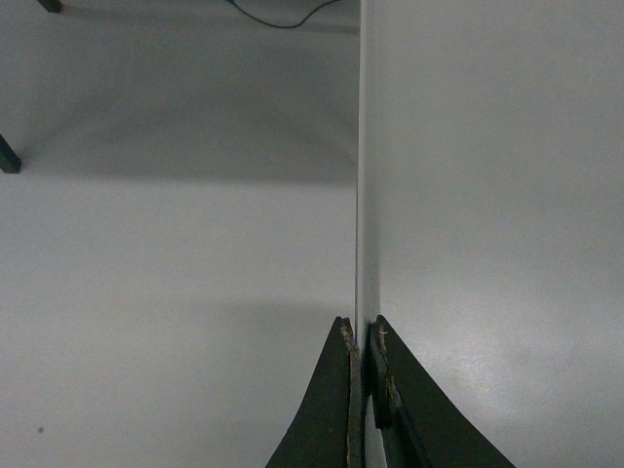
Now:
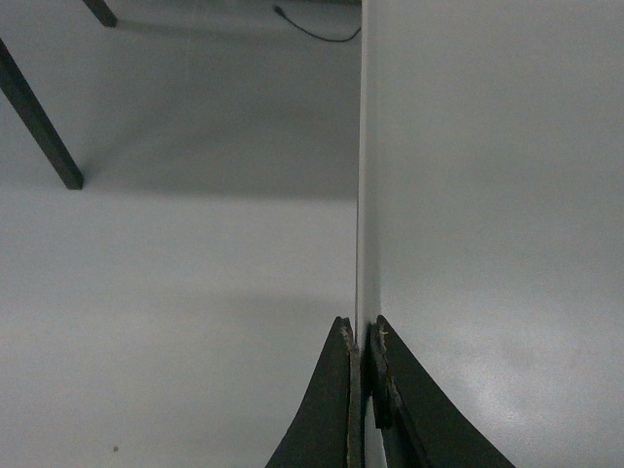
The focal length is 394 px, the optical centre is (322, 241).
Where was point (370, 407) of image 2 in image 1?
on the gripper
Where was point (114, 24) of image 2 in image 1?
[59, 10]
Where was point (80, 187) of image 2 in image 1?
[17, 171]
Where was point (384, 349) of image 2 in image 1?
on the gripper
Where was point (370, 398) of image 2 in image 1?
on the gripper
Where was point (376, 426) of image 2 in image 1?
on the gripper
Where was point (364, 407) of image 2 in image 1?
on the gripper
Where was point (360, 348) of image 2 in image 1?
on the gripper
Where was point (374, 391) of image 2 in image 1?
on the gripper
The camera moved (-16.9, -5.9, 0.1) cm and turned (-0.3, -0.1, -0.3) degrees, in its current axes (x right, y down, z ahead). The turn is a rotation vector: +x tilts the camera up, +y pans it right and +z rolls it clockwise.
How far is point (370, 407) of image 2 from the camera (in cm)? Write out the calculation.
Match in image 1: it moves with the camera, so can't triangulate
Estimated depth ≈ 8.8 cm
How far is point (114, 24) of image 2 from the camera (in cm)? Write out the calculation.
Match in image 1: (59, 10)
Lens distortion: small
With the camera's turn undone = (59, 10) rotated by (0.3, 0.1, 0.3) degrees = (60, 6)
Parallax in x = 60 - 114 = -54 px
Pixels from centre = 60 - 322 = -262 px
Depth = (focal length * move right - pixels from centre * move ahead) / parallax = (394 * (-16.9) - (-262) * 0.1) / (-54) = (-6658.6 - (-26.2)) / (-54) = -6632.4 / (-54) = 122.8 cm
